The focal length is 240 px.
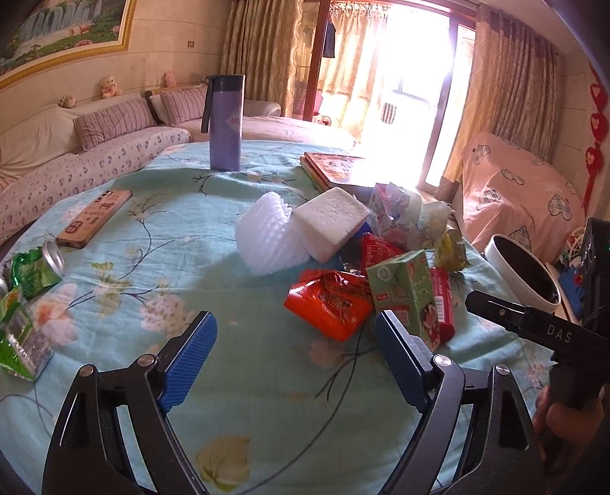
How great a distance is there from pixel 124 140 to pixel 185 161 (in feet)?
4.126

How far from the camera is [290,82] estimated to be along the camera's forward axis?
199.7 centimetres

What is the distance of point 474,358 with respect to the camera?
0.162 meters

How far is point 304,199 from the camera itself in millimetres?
371

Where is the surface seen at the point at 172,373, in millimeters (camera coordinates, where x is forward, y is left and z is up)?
(70, 45, -45)

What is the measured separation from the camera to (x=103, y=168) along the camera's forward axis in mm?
938

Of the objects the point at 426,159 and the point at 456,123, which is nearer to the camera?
the point at 456,123

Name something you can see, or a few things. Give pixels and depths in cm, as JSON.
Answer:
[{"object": "white foam block", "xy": [329, 223], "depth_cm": 20.4}, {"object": "orange-red snack bag", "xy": [329, 306], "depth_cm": 16.4}, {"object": "phone", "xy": [96, 223], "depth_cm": 25.8}, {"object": "green milk carton", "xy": [405, 295], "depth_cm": 14.4}, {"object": "book", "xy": [334, 170], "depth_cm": 43.1}, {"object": "purple flask", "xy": [225, 122], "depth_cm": 36.0}]

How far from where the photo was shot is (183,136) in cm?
141.5

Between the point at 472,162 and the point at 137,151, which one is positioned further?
the point at 472,162

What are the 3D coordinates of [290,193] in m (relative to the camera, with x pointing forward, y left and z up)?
(0.379, 0.005, 0.093)

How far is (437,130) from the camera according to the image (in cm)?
172.2

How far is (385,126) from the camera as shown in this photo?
298.3 centimetres

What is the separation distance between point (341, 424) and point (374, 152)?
135.75 inches

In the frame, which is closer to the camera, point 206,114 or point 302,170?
point 206,114

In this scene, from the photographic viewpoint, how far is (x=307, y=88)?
2091 mm

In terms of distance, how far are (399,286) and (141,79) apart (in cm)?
262.6

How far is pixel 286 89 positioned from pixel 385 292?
8.362 ft
